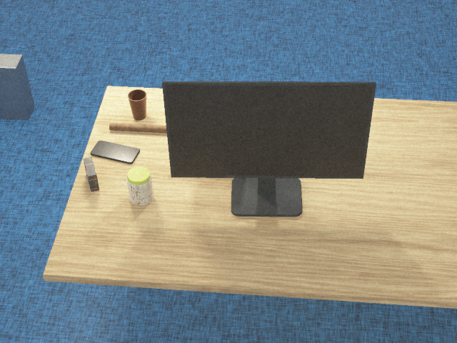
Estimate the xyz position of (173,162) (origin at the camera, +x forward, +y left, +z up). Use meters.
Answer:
(2.375, 0.165, 0.027)

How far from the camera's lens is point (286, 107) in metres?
2.215

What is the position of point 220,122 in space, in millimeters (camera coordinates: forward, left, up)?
(2260, 24, 140)

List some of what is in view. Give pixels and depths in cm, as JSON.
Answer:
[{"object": "monitor", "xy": [268, 136], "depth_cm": 229.2}, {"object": "jar", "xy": [140, 186], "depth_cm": 239.6}]

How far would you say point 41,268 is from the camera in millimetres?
3286

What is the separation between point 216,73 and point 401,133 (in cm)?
173.7

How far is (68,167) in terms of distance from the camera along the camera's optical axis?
3.727 metres

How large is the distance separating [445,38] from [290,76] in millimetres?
941

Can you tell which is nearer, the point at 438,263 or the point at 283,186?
the point at 438,263

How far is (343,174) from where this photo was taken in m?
2.386

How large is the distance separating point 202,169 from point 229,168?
8.3 centimetres

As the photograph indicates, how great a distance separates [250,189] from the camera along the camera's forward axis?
2.483 m

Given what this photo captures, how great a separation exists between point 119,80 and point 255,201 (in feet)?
6.480

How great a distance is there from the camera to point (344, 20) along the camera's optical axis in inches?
180.53

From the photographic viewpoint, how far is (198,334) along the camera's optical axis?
9.946 feet

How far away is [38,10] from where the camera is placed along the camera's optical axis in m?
4.730

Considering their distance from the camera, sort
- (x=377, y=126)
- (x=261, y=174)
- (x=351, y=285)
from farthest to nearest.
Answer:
(x=377, y=126) > (x=261, y=174) > (x=351, y=285)

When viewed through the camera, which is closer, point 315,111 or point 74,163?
point 315,111
